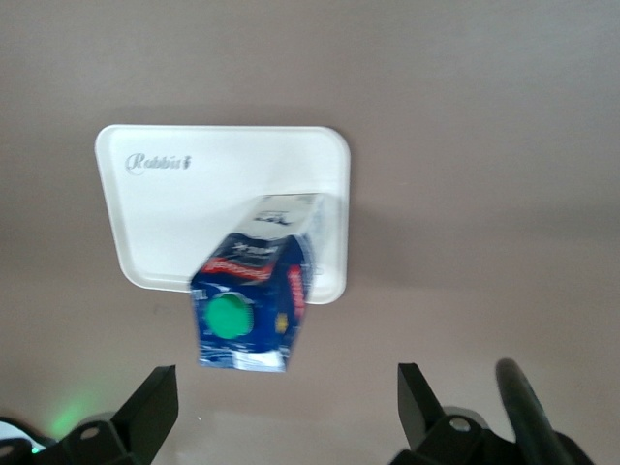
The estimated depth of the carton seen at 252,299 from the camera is 262 mm.
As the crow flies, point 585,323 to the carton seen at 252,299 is 407 mm.
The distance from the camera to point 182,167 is 447 mm.
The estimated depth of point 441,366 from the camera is 496 mm.
